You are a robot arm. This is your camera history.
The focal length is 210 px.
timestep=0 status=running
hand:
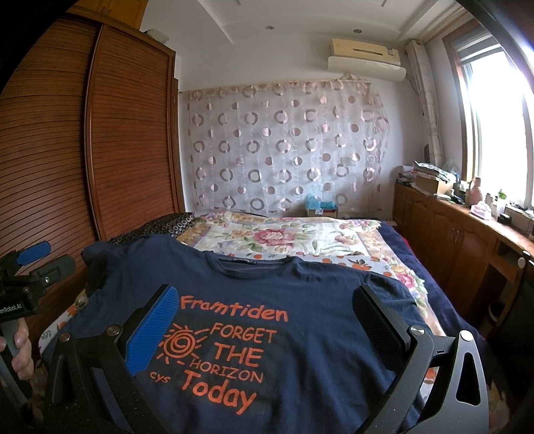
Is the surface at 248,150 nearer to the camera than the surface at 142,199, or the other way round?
surface at 142,199
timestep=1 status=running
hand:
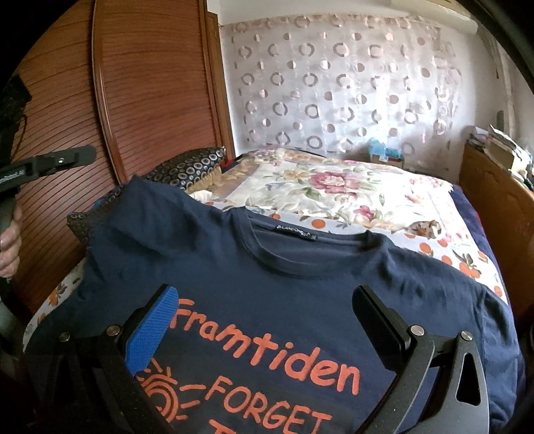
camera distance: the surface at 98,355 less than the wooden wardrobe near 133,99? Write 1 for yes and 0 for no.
1
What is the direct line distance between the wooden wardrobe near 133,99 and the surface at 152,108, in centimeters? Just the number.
12
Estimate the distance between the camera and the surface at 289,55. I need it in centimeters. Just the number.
146
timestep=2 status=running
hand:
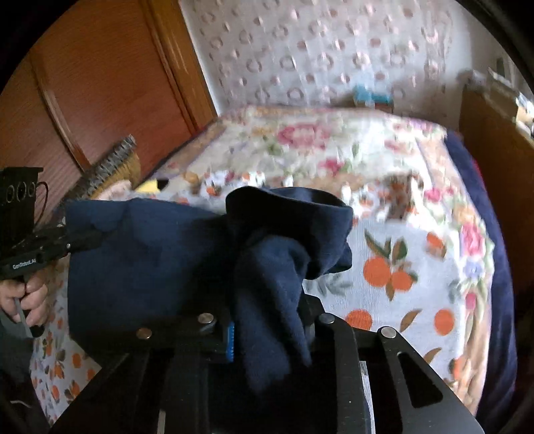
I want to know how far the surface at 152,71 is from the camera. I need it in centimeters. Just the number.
81
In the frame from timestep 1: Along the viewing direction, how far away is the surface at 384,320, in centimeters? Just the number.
8
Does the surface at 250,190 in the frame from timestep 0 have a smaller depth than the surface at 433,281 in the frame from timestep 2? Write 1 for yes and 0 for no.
0
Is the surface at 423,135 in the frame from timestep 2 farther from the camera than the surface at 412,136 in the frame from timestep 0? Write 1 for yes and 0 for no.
0
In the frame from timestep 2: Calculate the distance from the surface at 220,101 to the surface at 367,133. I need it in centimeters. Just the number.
171
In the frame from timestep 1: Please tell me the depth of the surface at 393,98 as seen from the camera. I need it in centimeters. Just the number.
131
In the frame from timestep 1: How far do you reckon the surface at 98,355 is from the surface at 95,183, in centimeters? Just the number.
89
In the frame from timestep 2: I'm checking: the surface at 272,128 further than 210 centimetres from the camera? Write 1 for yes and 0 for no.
0
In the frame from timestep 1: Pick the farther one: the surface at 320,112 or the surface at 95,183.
surface at 320,112
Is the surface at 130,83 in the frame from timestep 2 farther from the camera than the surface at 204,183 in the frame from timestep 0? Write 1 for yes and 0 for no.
0
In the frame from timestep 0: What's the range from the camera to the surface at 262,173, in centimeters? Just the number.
217
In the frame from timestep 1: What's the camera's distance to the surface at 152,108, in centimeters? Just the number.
78
